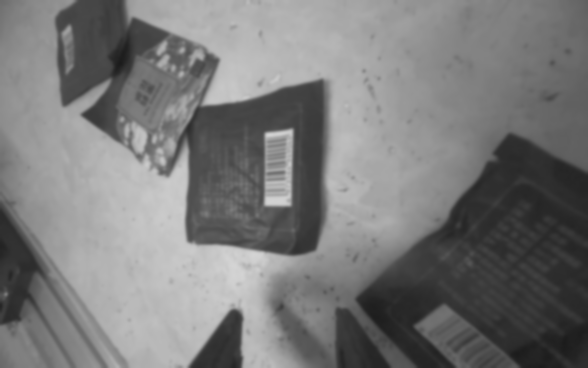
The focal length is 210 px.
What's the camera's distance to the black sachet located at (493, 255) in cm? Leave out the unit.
7.5
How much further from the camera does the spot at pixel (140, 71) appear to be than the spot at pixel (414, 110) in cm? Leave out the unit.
5.3
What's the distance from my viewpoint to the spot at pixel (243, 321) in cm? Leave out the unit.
11.4
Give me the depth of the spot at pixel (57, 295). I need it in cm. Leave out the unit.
18.0
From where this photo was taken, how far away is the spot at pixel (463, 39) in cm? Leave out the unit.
8.1
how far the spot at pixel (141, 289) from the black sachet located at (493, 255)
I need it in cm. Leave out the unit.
19.6
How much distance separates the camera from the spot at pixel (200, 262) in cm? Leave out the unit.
12.6
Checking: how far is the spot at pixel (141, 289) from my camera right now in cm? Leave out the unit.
14.5
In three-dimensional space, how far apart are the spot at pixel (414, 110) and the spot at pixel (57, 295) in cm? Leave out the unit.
29.6
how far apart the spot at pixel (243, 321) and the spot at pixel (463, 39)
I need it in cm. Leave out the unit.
15.7
